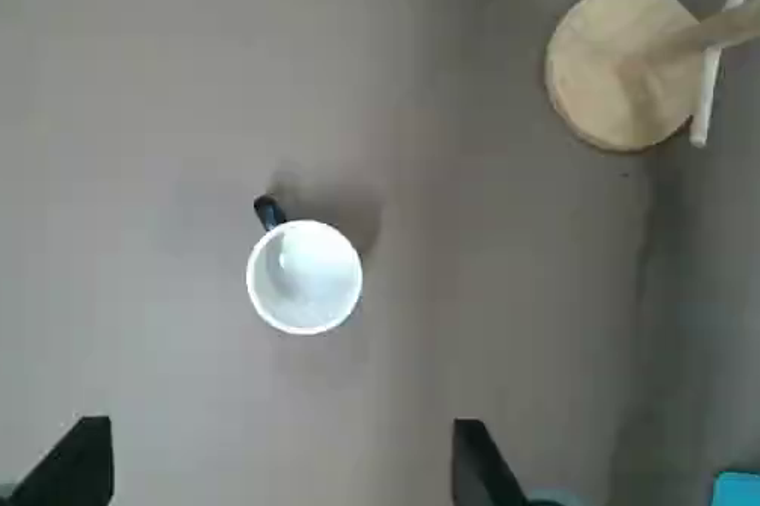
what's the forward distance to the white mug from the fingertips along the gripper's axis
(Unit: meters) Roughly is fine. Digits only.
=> 0.40
